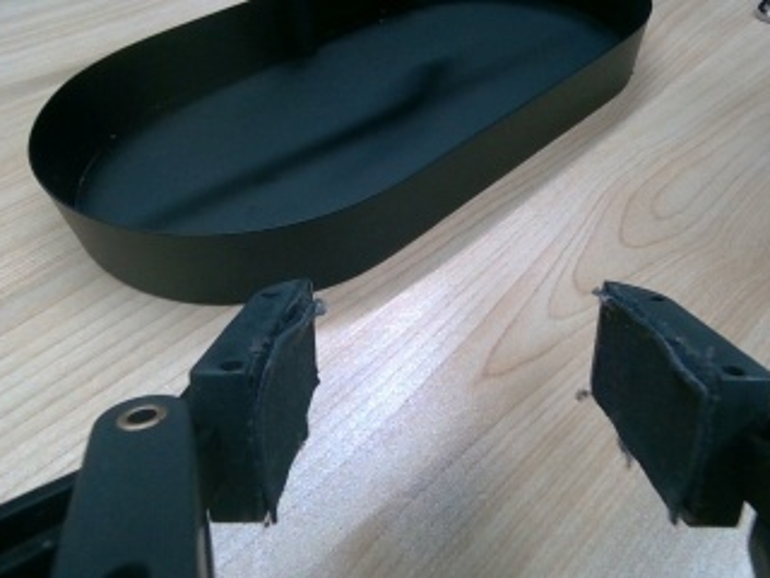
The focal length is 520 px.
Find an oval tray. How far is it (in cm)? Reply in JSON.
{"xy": [258, 258], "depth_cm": 15.2}
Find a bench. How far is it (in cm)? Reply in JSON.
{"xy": [641, 205], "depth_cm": 19.5}
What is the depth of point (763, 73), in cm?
26.1
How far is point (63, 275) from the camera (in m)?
0.176
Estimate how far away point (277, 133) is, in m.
0.229
